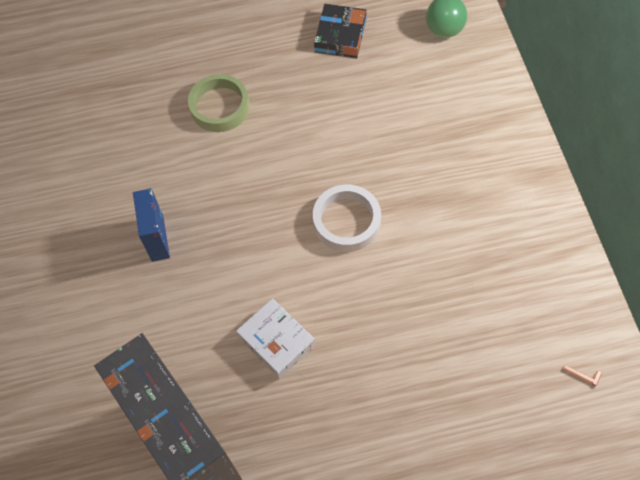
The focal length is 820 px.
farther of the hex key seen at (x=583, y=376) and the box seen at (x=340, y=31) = The box
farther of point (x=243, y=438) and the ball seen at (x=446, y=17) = The ball seen at (x=446, y=17)
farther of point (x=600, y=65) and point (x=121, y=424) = Point (x=600, y=65)
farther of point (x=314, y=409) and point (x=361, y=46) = Point (x=361, y=46)
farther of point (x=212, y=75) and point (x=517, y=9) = Point (x=517, y=9)
